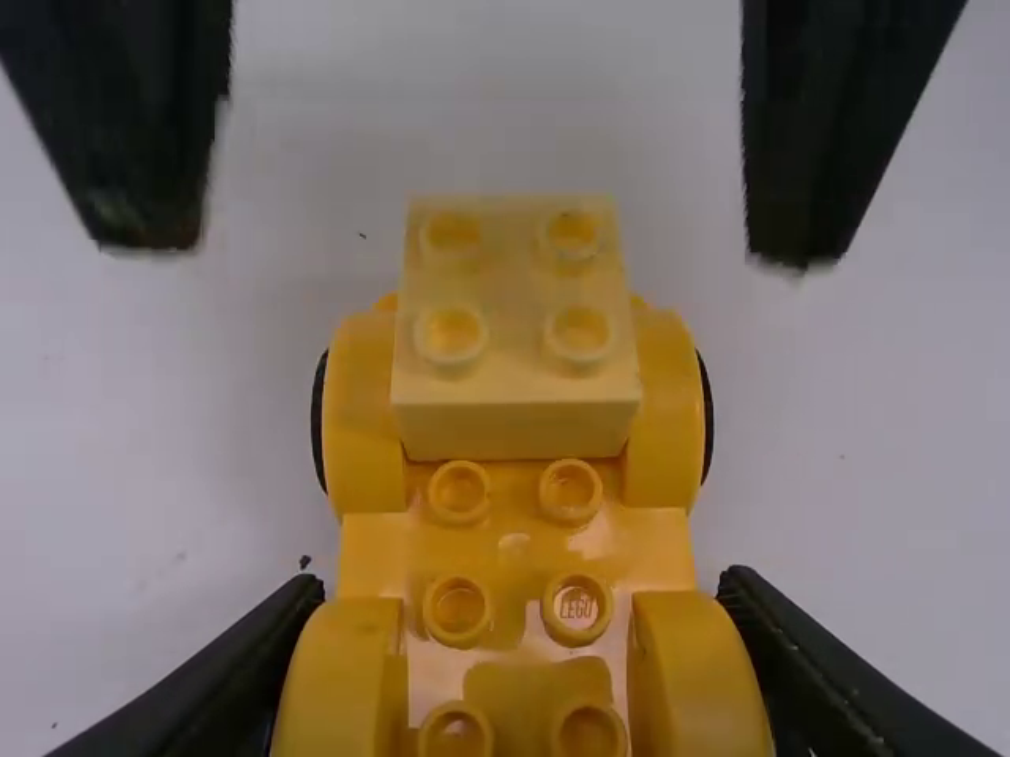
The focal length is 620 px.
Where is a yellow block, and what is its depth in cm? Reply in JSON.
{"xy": [516, 361], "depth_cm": 8.0}
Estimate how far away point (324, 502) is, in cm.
11.3
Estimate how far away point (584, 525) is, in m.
0.09
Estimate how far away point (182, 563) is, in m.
0.11
